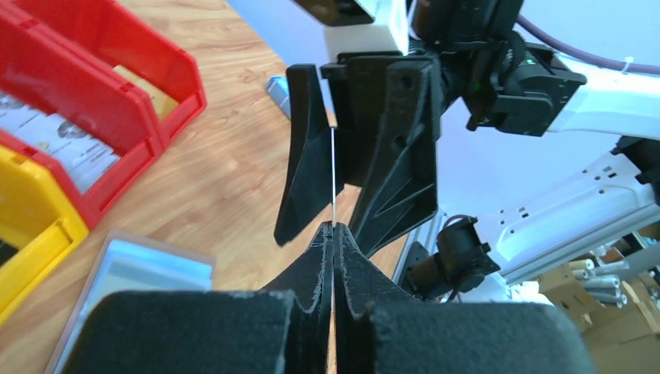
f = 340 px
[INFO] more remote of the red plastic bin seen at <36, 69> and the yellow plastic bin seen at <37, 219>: red plastic bin
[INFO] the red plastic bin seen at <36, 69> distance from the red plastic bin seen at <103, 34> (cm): 11.7
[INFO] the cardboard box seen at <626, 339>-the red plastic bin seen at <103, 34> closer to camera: red plastic bin
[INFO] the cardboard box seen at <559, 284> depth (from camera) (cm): 231.2
